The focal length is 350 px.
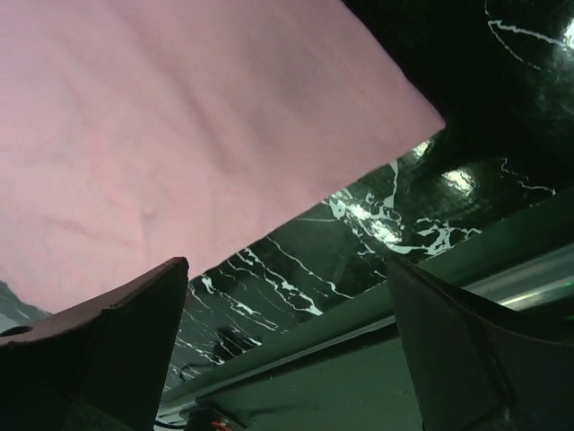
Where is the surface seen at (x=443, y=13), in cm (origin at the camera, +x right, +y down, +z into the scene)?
(4.9, -6.6, 11.2)

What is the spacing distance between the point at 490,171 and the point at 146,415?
152 mm

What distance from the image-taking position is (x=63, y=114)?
219 mm

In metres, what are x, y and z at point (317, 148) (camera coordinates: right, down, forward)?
(0.012, -0.033, 0.164)

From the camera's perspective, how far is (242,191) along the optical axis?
20.1cm

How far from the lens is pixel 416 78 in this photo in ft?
0.420

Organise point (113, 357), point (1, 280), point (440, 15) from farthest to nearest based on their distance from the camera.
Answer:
point (1, 280), point (440, 15), point (113, 357)

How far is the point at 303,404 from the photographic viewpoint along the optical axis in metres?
0.391

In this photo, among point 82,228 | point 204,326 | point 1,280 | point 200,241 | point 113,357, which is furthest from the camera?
point 1,280

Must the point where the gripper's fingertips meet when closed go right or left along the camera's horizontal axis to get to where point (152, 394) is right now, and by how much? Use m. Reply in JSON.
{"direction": "left", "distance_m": 0.042}

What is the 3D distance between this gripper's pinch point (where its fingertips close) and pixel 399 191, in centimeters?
6.3

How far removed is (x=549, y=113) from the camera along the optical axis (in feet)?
0.391

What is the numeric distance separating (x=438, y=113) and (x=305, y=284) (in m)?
0.145

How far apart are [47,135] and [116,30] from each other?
120 mm

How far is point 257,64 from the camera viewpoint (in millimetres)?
147

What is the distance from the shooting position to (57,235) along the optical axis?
13.69 inches

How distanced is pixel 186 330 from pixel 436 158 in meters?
0.336

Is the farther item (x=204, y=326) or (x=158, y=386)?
(x=204, y=326)

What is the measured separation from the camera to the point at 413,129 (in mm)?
140

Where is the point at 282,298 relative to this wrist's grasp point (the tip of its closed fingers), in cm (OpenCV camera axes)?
(-0.5, 4.0, 11.7)

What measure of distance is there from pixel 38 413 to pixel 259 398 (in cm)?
42.0

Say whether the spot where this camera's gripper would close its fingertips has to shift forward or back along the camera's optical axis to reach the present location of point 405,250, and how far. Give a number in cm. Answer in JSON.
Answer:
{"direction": "forward", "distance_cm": 3.7}

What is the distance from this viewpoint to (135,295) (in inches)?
3.94

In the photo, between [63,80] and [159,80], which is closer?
[159,80]

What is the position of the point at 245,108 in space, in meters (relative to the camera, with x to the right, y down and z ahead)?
(-0.021, -0.052, 0.164)

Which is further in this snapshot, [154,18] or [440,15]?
[154,18]

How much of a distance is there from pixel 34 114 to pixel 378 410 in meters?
0.365
